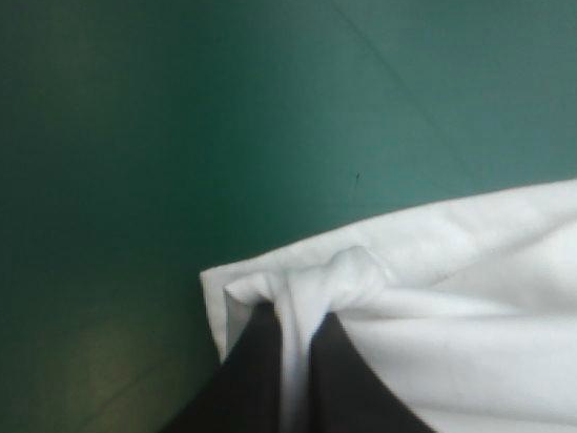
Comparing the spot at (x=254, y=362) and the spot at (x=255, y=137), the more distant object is the spot at (x=255, y=137).
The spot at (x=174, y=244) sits 19.4 centimetres from the camera.
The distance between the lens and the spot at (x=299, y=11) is 19.9 centimetres.
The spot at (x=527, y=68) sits 19.1 centimetres from the camera.
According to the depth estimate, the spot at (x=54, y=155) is 20.1 centimetres from the camera.
